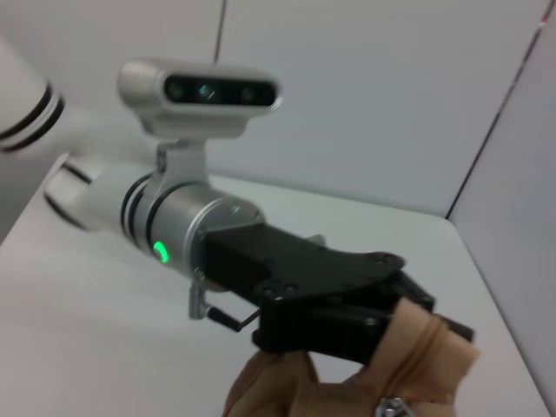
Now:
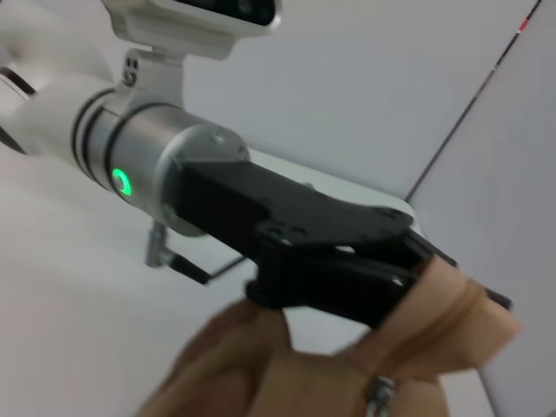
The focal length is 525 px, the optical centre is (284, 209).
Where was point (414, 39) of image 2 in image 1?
[430, 69]
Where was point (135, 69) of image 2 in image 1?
[165, 158]
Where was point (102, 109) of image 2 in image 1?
[143, 193]
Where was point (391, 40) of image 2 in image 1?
[407, 73]
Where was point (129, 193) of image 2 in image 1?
[166, 260]
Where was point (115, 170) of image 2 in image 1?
[156, 243]
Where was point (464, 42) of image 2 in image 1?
[479, 65]
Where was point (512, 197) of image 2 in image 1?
[544, 209]
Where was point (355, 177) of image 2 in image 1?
[392, 202]
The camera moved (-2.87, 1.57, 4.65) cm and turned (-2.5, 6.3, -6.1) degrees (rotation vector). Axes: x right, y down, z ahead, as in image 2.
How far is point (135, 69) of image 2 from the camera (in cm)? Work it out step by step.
In image 1: (165, 158)
Lens distortion: small
Without the rotation = (165, 158) rotated by (2.5, -6.3, 6.1) degrees = (109, 117)
Shift in y = 117 - 69 = 48 px
Pixels from centre = 117 - 209 = -92 px
Depth = (focal length * move down - pixels from centre * move ahead) / shift = (525 * 1.57 - (-92) * 4.65) / 48 = (824.25 - (-427.8)) / 48 = 1252.05 / 48 = 26.1 cm
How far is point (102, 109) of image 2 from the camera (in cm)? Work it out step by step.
In image 1: (143, 193)
Lens distortion: small
Without the rotation = (143, 193) rotated by (2.5, -6.3, 6.1) degrees = (82, 150)
Shift in y = 150 - 109 = 41 px
Pixels from centre = 150 - 209 = -59 px
Depth = (focal length * move down - pixels from centre * move ahead) / shift = (525 * 1.57 - (-59) * 4.65) / 41 = (824.25 - (-274.35)) / 41 = 1098.6 / 41 = 26.8 cm
